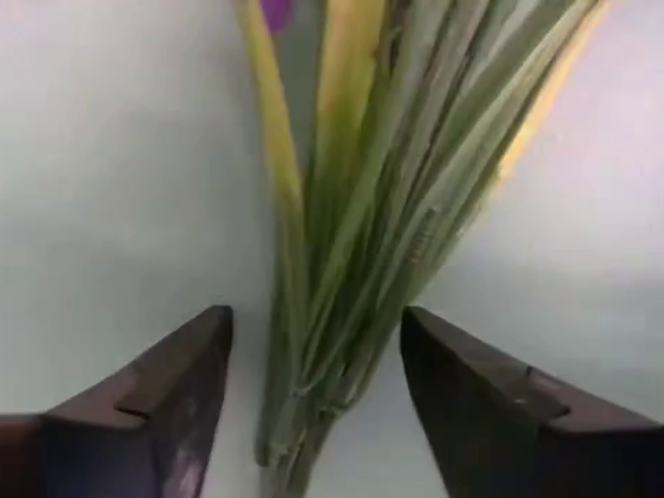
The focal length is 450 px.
Which side of the fingers is the purple artificial flower on, and how far over? Answer: left 10 mm
